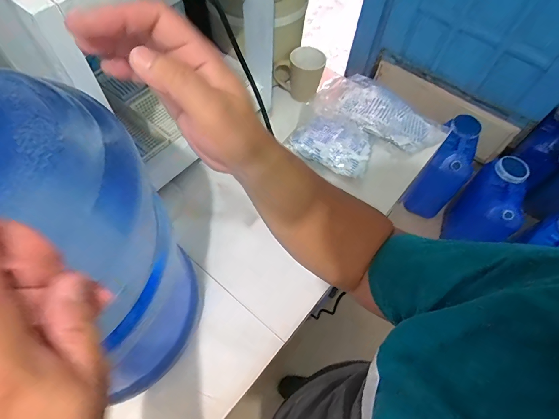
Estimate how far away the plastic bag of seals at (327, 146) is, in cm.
70.9
